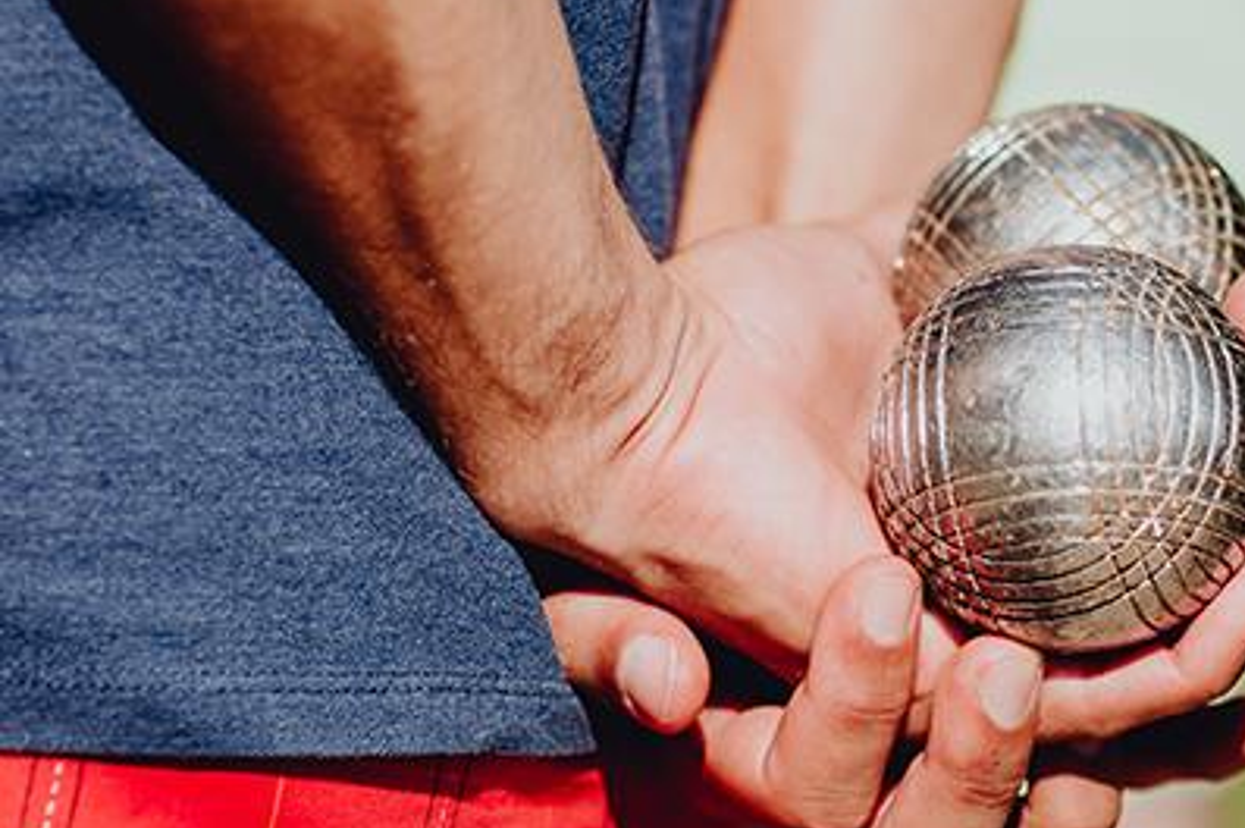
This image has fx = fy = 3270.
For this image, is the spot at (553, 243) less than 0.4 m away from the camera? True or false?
False.
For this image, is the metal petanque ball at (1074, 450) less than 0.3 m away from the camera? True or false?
False.
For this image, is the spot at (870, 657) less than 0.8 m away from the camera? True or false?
True.
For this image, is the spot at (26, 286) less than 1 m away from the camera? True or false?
True.
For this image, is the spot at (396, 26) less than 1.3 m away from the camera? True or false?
True.
